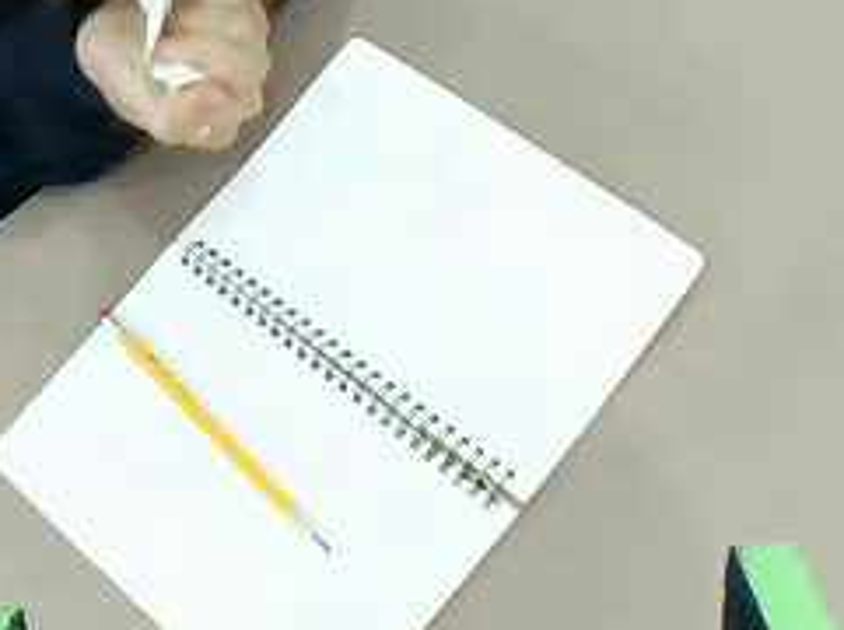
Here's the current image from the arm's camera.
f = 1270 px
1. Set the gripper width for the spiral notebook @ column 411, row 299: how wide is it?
28.2 cm
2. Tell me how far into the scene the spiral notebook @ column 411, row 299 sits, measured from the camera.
Roughly 58.1 cm from the viewpoint.
